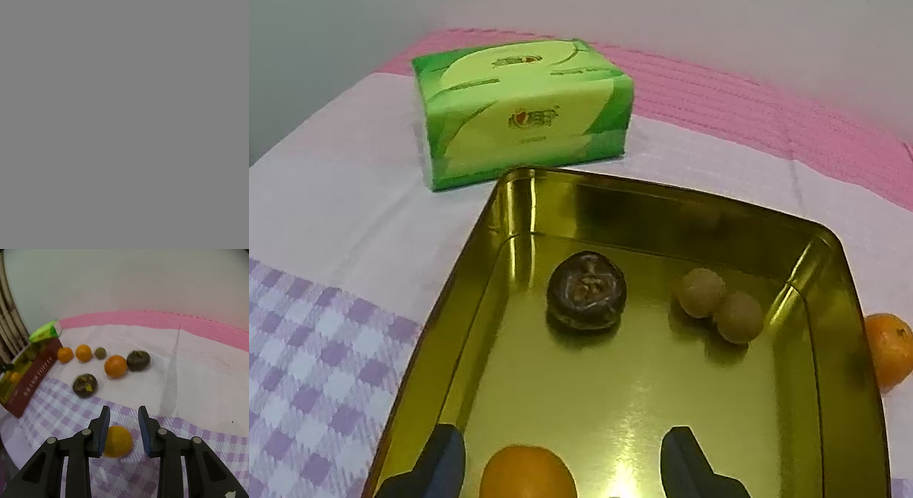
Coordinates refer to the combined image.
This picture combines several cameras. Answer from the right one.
Which sits closer to the camera, the dark mangosteen near (586, 300) or the green tissue pack near (521, 111), in this frame?
[A] the green tissue pack [B] the dark mangosteen
Answer: B
How wide does the dark mangosteen near (586, 300) measure?
[A] 3.7 cm [B] 2.5 cm
Answer: A
What is the distance between the dark mangosteen near (586, 300) and the green tissue pack near (521, 111), measured point to point?
[A] 26.9 cm [B] 12.7 cm
Answer: B
Estimate the camera's range to the gold tin tray near (846, 467).
[A] 15.7 cm [B] 26.5 cm
Answer: A
